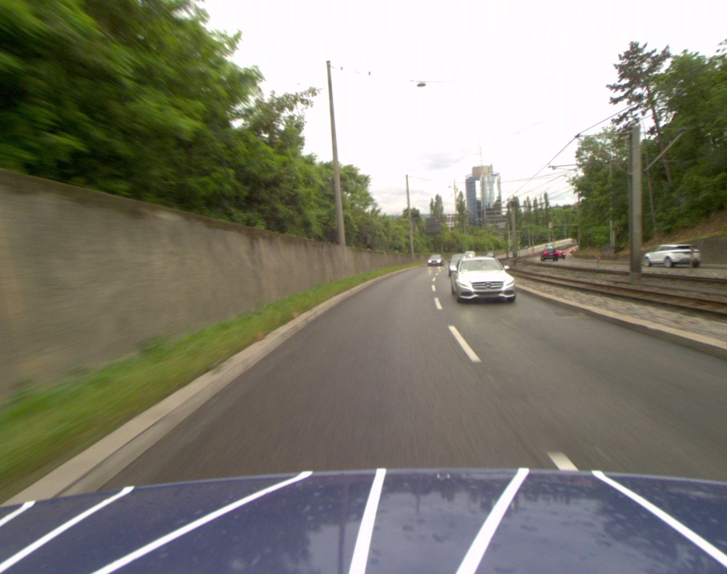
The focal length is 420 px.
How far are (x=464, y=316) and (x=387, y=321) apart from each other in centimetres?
203

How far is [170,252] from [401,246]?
45.5 m

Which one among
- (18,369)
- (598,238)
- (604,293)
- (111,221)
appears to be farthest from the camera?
(598,238)

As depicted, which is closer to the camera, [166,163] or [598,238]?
[166,163]

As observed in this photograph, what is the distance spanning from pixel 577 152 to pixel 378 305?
53.8 metres

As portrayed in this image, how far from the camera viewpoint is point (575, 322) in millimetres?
9261

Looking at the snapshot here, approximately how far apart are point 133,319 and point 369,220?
31244 millimetres

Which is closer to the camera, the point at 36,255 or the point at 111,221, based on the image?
the point at 36,255

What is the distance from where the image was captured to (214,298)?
862 cm

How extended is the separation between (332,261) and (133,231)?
14275 mm

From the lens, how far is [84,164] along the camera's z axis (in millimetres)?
7737

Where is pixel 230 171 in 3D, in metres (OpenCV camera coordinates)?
(-4.33, -3.82, 13.80)

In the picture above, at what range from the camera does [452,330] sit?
9089 millimetres

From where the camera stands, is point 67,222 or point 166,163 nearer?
point 67,222

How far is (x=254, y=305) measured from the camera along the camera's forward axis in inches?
423

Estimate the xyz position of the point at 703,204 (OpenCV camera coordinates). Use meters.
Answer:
(28.64, -6.97, 33.74)

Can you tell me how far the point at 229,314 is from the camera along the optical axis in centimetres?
927

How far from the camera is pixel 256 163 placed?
13.9 metres

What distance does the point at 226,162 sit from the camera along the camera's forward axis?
13.3 metres

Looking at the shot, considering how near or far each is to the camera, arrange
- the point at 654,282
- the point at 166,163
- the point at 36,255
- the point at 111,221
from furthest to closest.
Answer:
the point at 654,282
the point at 166,163
the point at 111,221
the point at 36,255

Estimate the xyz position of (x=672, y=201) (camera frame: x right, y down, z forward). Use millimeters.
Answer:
(28426, -7850, 36990)

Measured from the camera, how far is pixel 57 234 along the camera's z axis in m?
4.96

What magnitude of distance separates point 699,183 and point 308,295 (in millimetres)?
35762
